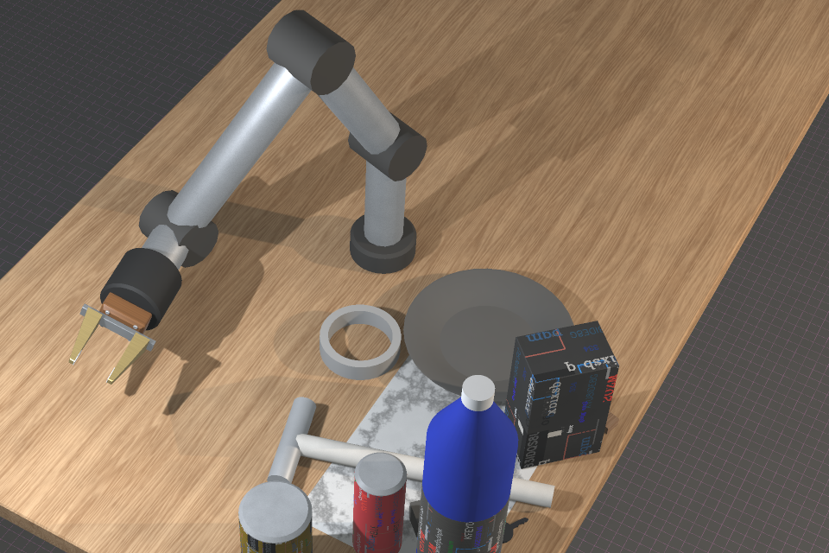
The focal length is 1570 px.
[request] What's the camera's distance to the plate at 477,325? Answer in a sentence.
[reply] I'd say 6.2 feet.
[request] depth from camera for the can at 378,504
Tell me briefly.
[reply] Roughly 5.2 feet.
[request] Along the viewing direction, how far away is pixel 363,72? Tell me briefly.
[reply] Depth: 7.2 feet.
